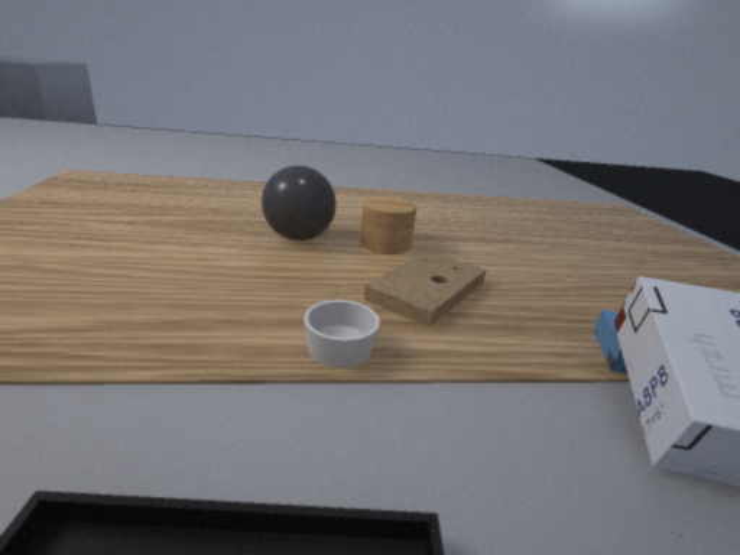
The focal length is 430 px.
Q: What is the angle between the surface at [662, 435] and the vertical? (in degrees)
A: 0 deg
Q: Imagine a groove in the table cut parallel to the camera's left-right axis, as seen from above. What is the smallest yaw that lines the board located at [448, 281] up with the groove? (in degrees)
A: 54 deg
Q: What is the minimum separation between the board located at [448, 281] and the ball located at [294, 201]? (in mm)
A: 70 mm
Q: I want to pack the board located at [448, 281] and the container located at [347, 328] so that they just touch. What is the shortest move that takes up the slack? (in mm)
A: 32 mm
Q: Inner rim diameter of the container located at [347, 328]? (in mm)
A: 33 mm
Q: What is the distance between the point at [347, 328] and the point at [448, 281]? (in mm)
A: 82 mm
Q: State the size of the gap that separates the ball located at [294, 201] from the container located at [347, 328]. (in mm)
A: 104 mm
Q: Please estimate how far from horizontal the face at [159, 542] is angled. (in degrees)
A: 0 deg
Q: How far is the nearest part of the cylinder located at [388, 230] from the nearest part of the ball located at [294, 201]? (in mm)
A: 21 mm
